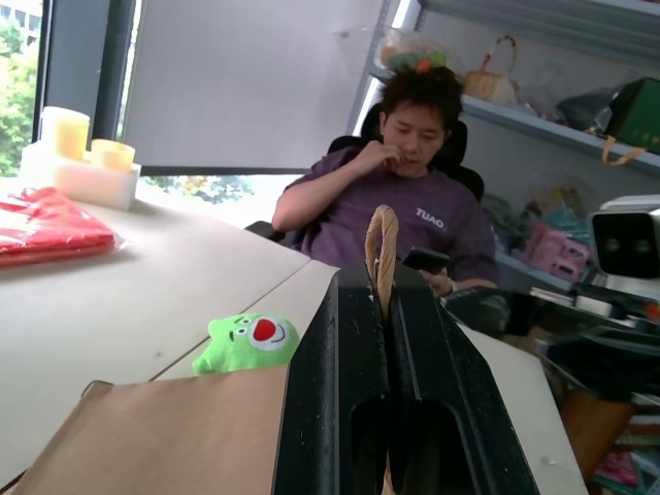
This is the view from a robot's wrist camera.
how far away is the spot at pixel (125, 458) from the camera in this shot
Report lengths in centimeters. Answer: Somewhere near 23.1 centimeters.
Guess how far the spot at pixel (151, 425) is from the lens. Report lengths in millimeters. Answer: It's about 248 millimeters away.
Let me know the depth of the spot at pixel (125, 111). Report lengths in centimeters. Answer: About 91.7 centimeters from the camera.
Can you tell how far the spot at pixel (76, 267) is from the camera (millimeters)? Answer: About 440 millimeters from the camera.
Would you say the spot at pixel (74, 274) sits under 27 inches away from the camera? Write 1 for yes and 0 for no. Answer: 1
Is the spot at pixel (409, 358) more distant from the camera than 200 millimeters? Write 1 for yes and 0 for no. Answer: 0
